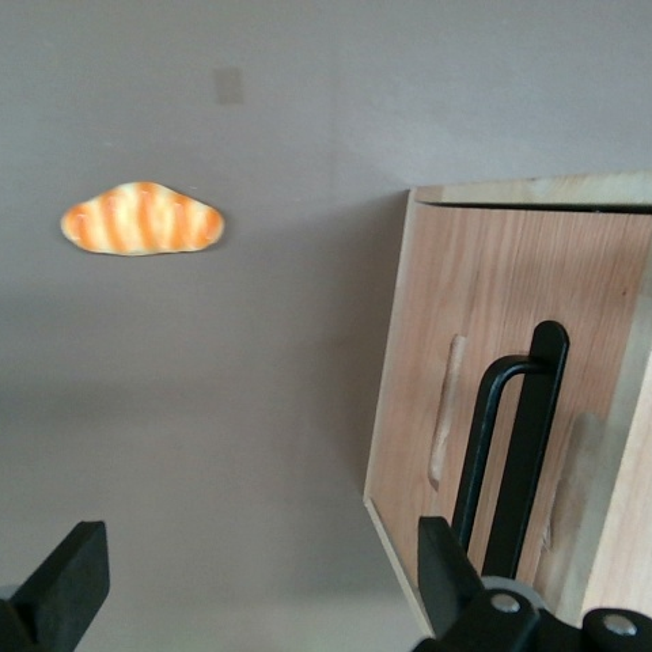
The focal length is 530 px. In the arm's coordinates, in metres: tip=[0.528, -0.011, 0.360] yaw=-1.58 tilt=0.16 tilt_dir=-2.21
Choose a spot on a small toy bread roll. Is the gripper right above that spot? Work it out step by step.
Small toy bread roll: at (141, 218)
Spot straight below the gripper: (235, 293)
Error right in the image ≈ -0.077 m
Error up in the image ≈ 0.074 m
Image right, in the arm's axes = (cos(yaw), sin(yaw)) = (cos(-1.58), sin(-1.58)) = (-0.009, -1.000)
Image up, in the arm's axes = (-sin(yaw), cos(yaw)) = (1.000, -0.009)
Move = error right · image right + error up · image up = -0.077 · (-0.009, -1.000) + 0.074 · (1.000, -0.009) = (0.075, 0.076) m
New position = tip + move = (0.528, -0.011) + (0.075, 0.076) = (0.603, 0.065) m
Distance to move = √(0.075² + 0.076²) = 0.107 m
Lined up (within 0.02 m)? 0.107 ≥ 0.02, so no
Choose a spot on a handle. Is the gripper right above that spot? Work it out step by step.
Handle: at (544, 366)
Spot straight below the gripper: (235, 293)
Error right in the image ≈ 0.155 m
Error up in the image ≈ 0.004 m
Image right, in the arm's axes = (cos(yaw), sin(yaw)) = (cos(-1.58), sin(-1.58)) = (-0.009, -1.000)
Image up, in the arm's axes = (-sin(yaw), cos(yaw)) = (1.000, -0.009)
Move = error right · image right + error up · image up = 0.155 · (-0.009, -1.000) + 0.004 · (1.000, -0.009) = (0.003, -0.155) m
New position = tip + move = (0.528, -0.011) + (0.003, -0.155) = (0.531, -0.166) m
Distance to move = √(0.003² + (-0.155)²) = 0.155 m
Lined up (within 0.02 m)? 0.155 ≥ 0.02, so no
